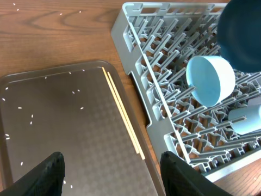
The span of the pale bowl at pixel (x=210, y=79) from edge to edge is 10.1 cm.
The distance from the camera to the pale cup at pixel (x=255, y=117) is 44.7 cm.
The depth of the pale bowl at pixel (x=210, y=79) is 36.9 cm.
